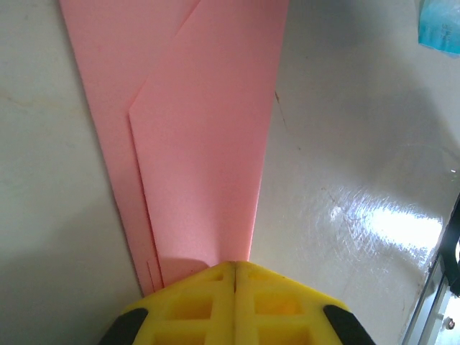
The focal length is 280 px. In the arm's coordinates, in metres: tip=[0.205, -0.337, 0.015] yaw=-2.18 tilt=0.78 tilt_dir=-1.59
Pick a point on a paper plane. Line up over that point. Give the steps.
Paper plane: pixel (201, 129)
Spot straight below the gripper: (229, 274)
Gap right in the picture ≈ -0.012 m
Gap up in the picture ≈ 0.048 m
Picture right, in the arm's axes = (cos(yaw), sin(yaw)) = (cos(-2.18), sin(-2.18)) = (-0.572, -0.820)
Picture up, in the arm's axes = (-sin(yaw), cos(yaw)) = (0.820, -0.572)
Move = gap right · picture right + gap up · picture up = -0.012 · (-0.572, -0.820) + 0.048 · (0.820, -0.572) = (0.046, -0.018) m
New position = tip + move = (0.205, -0.337) + (0.046, -0.018) = (0.251, -0.355) m
Length of the move = √(0.046² + (-0.018)²) = 0.049 m
Lined up before moving (within 0.02 m)? 0.049 ≥ 0.02, so no
